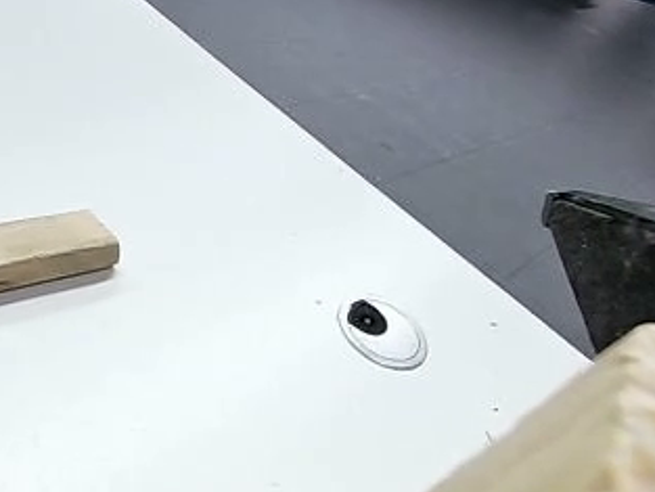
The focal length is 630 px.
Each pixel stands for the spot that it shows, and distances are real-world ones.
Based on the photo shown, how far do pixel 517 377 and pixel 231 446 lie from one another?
0.607 ft

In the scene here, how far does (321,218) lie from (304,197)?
2.3 centimetres

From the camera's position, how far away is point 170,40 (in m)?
0.593

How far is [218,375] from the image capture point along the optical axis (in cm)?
32.1

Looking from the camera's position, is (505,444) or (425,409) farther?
(425,409)

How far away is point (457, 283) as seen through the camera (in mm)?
449

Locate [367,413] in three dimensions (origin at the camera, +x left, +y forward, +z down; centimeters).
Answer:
(-1.8, 34.0, 8.3)

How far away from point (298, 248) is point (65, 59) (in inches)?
10.59

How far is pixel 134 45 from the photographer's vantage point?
0.561 meters

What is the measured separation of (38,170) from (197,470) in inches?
8.68

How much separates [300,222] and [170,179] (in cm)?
9.5

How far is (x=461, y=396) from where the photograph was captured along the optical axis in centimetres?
37.4

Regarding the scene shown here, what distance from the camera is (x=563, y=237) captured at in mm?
101

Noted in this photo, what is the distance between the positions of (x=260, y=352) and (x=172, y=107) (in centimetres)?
24.6

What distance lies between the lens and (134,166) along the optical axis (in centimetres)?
42.3

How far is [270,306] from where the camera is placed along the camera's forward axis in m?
0.371

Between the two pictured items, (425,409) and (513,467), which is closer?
(513,467)

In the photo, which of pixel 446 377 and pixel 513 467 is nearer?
pixel 513 467

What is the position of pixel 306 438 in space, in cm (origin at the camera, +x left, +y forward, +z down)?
(1.1, 31.4, 9.0)

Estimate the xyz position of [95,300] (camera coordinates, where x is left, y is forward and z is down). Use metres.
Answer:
(0.122, 0.325, 0.030)

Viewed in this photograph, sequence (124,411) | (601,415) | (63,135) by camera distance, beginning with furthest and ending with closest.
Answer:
(63,135) > (124,411) > (601,415)

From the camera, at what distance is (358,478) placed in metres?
0.310

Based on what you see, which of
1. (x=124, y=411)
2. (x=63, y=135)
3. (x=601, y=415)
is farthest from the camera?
(x=63, y=135)
